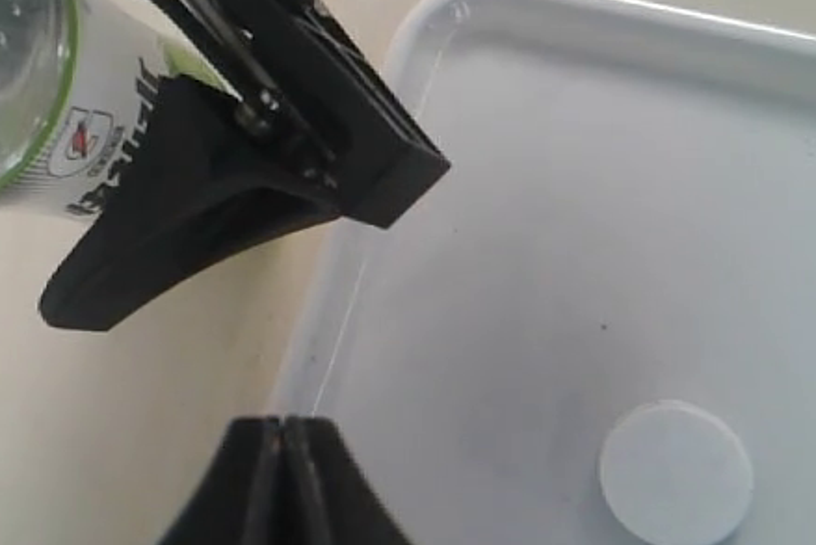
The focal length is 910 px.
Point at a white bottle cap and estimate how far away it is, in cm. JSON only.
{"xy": [675, 477], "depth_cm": 26.5}
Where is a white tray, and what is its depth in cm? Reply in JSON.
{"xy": [526, 211], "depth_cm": 29.0}
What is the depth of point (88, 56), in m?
0.165
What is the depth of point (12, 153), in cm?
15.8
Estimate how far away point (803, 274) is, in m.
0.263
